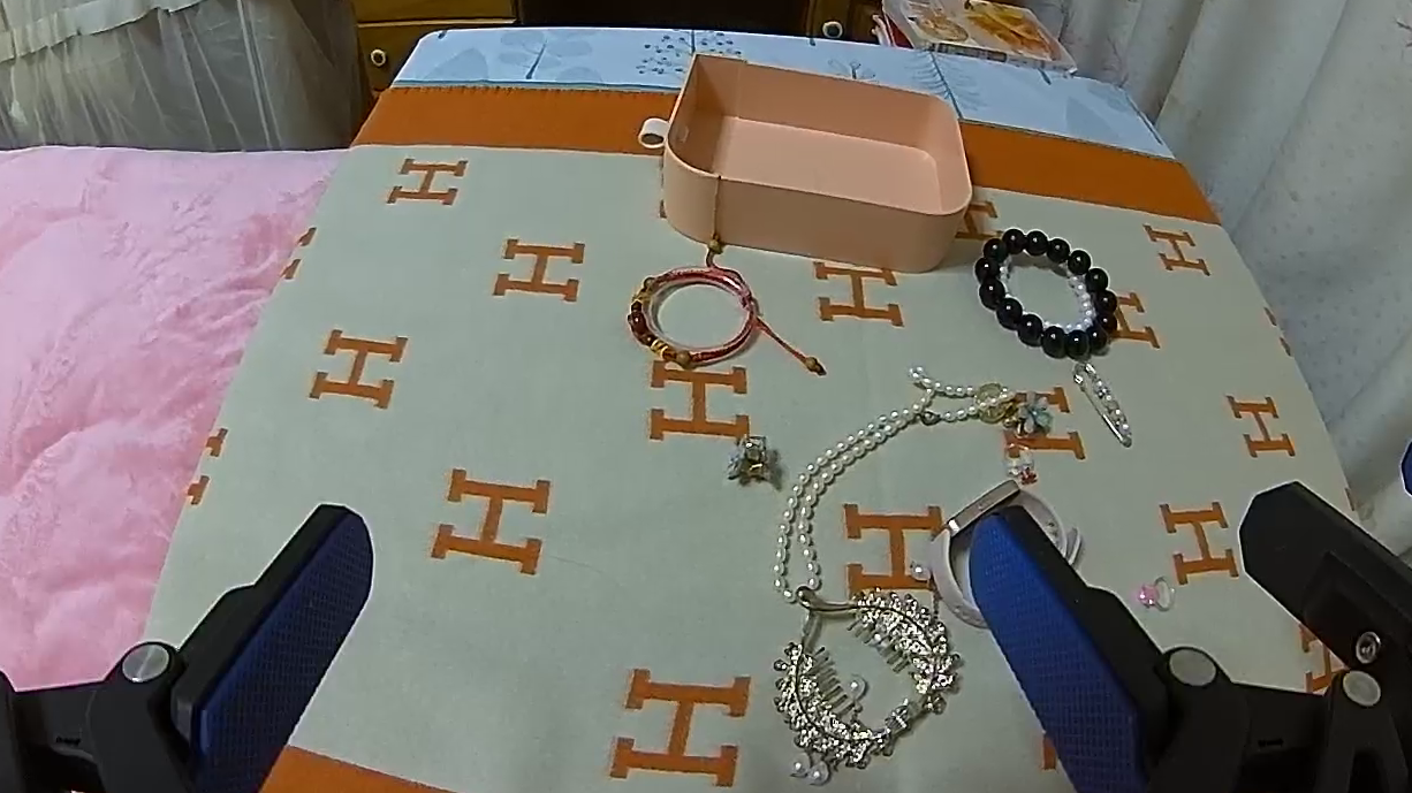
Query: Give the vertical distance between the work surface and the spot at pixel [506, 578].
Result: It's 0 mm up.
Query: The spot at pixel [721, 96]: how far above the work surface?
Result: Its height is 19 mm.
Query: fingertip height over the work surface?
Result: The tips are 158 mm up.
